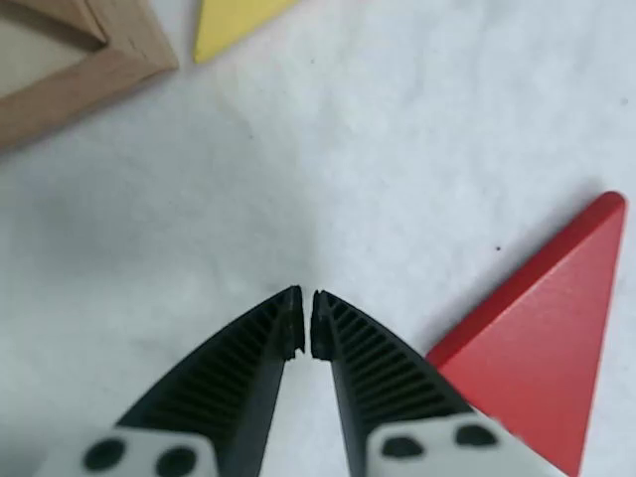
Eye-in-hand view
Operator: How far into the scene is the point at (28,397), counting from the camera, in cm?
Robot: 14.6 cm
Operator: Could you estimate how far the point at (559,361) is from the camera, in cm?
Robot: 13.1 cm
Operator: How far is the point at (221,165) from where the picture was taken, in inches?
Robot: 4.6 in
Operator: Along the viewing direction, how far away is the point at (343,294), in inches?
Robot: 5.1 in
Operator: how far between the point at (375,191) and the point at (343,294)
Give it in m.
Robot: 0.032 m
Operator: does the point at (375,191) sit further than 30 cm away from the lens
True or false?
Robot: False
